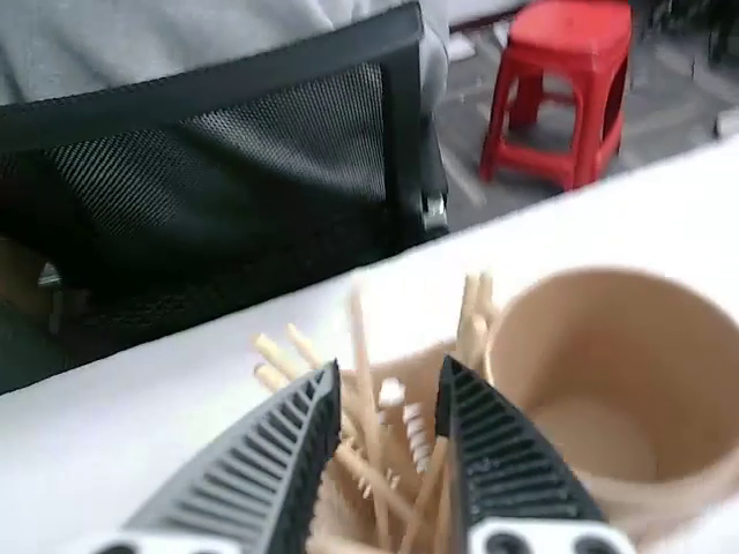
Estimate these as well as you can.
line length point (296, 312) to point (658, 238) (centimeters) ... 26
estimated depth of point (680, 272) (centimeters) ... 35
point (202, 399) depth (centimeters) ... 34
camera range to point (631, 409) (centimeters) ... 19
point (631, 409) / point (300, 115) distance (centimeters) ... 30
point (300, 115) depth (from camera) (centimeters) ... 40
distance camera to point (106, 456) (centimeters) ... 33
